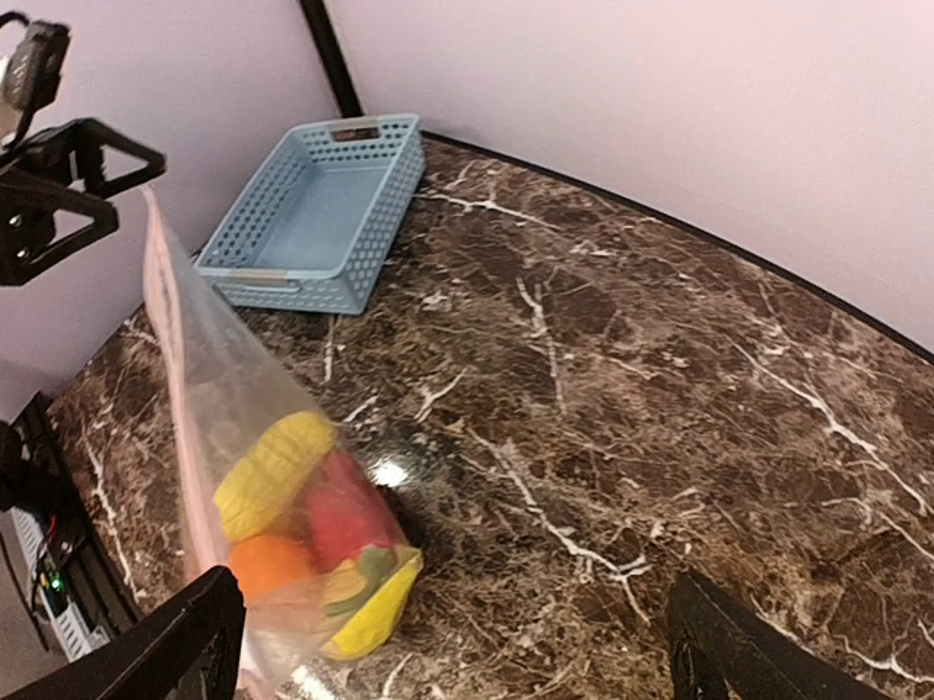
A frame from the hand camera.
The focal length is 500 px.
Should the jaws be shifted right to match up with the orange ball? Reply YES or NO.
NO
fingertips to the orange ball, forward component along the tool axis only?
158 mm
